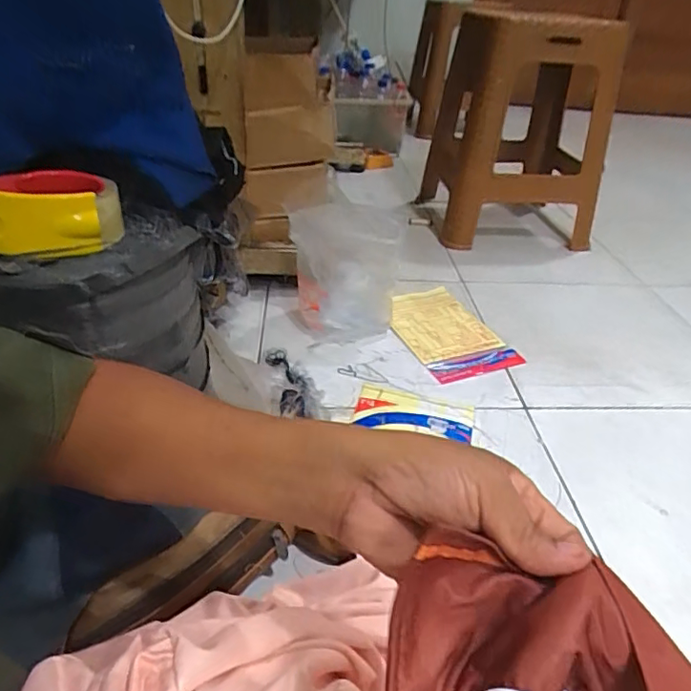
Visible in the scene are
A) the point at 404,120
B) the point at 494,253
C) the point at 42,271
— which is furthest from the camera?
the point at 404,120

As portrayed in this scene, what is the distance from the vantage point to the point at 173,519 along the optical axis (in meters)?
0.45

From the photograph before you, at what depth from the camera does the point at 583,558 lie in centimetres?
23.9

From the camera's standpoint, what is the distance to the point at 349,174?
5.177 ft

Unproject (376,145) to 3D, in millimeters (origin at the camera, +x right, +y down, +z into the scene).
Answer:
(95, -612, 1663)

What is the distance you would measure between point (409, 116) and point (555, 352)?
3.262ft

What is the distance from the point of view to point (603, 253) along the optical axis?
1.14 metres

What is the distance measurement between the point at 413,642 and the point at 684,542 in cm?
51.0

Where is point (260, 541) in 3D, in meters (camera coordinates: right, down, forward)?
(-0.081, 0.187, 0.517)

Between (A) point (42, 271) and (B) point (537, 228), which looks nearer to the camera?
(A) point (42, 271)

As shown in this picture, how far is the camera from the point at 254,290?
999 mm

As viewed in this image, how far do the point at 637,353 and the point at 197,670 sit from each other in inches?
30.35

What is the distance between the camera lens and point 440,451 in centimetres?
25.9

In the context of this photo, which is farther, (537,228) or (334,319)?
(537,228)

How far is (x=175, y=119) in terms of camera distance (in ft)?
2.19

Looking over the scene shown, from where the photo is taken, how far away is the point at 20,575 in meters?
0.41

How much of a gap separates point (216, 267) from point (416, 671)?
0.61 m

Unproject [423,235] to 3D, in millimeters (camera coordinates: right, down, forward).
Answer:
(182, -257, 1268)

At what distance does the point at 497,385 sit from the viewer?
83.3 cm

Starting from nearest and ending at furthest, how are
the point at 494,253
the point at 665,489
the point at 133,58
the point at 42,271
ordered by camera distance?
the point at 42,271
the point at 133,58
the point at 665,489
the point at 494,253

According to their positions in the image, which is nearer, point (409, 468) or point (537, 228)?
point (409, 468)

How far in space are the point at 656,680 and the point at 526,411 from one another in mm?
593

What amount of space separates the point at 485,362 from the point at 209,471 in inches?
25.57
